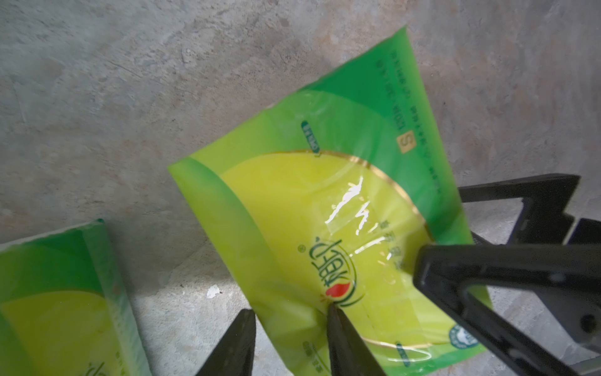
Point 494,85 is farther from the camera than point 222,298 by 1.1 in.
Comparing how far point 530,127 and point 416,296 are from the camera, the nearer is point 416,296.
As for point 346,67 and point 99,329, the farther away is point 99,329.
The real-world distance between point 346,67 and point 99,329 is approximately 5.8 in.
